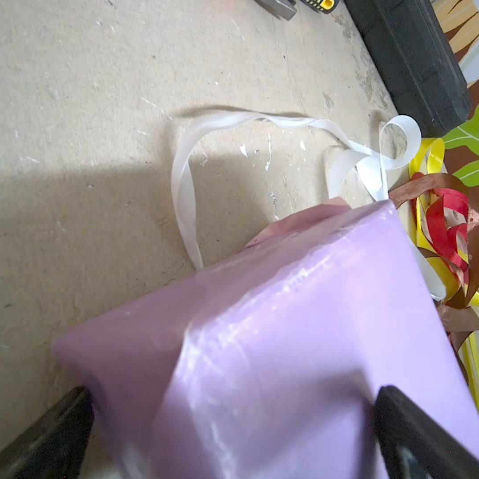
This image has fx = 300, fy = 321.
left or right of the jaws: the red ribbon at column 442, row 231
Return JSON. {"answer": "right"}
With 21 inches more along my pointing direction, would I still be short of the red ribbon at column 442, row 231? Return JSON. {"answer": false}
